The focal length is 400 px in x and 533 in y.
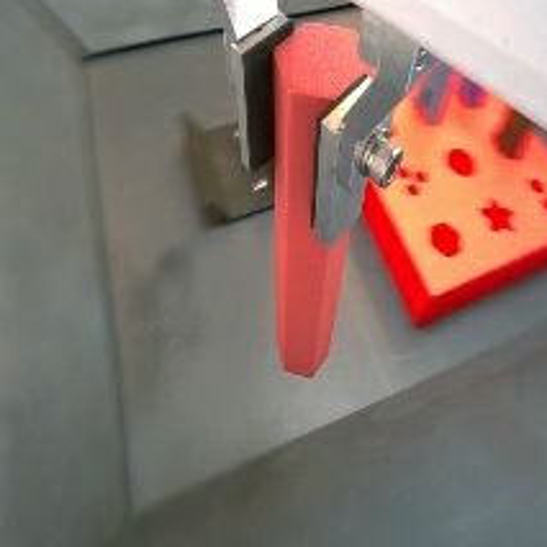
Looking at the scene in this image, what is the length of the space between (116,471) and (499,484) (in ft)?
0.96

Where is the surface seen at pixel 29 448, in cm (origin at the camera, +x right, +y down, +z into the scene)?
(-18.1, 9.7, 30.0)

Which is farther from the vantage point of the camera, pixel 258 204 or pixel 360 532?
pixel 258 204

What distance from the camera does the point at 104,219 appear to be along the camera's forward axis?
470mm

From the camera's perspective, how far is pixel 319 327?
0.21 metres

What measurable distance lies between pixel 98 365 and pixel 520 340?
42.0cm

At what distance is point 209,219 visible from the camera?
47.5cm

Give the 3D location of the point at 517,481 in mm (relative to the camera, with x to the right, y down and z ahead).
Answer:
(156, 100, 254)

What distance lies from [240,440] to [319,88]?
0.30 m

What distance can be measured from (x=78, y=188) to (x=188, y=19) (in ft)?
0.96

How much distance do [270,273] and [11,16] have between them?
1.395ft

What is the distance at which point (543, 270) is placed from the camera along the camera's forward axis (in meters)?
0.46

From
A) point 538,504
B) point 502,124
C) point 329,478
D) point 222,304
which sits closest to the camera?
point 538,504

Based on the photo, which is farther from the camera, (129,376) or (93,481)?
(129,376)

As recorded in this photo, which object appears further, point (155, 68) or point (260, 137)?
point (155, 68)

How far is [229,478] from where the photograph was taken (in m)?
0.34

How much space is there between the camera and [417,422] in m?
0.34

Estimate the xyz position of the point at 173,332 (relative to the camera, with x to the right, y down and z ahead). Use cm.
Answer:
(-10.2, 4.5, 41.3)

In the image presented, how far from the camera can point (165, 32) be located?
61.2 cm

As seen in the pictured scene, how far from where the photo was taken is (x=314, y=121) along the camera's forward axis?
0.417 ft

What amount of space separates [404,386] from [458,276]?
0.10 metres

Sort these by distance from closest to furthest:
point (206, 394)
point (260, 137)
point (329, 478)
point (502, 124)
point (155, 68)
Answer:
point (260, 137), point (329, 478), point (206, 394), point (502, 124), point (155, 68)

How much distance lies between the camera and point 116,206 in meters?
0.48
